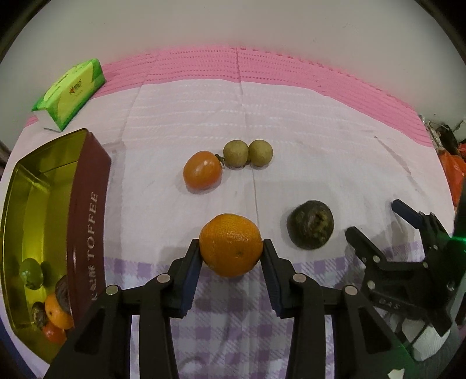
Operator: Does a rightward nudge carry the dark round fruit @ column 309, row 224 away from the centre or toward the centre of the image?
Robot: away from the centre
Operator: If the orange @ column 230, row 241 tows the dark round fruit @ column 309, row 224 behind it, which way is the pair heading in the image, right or left?
Robot: left
